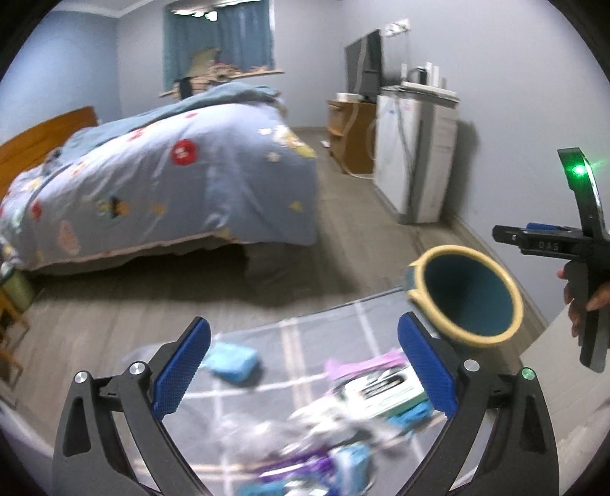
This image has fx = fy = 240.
> Point column 456, row 227 is how far from the camera?
0.945m
> How far is point column 347, row 194 to point column 456, row 227?
0.620m
> Which sits closer to the camera, point column 448, row 282 or point column 347, row 194, in this frame?
Point column 448, row 282
> Based on this photo, what's the distance between point column 464, row 223 and point column 254, row 399?
1.064m
> what is distance between point column 254, row 360 and point column 256, row 182
0.413m
> Figure out whether point column 254, row 360 or point column 464, row 223 is nearer the camera.
Point column 254, row 360
> From the camera, how far is point column 256, row 182?
0.553m
> Checking: how far is point column 254, row 399 from my camera right now?
0.276m
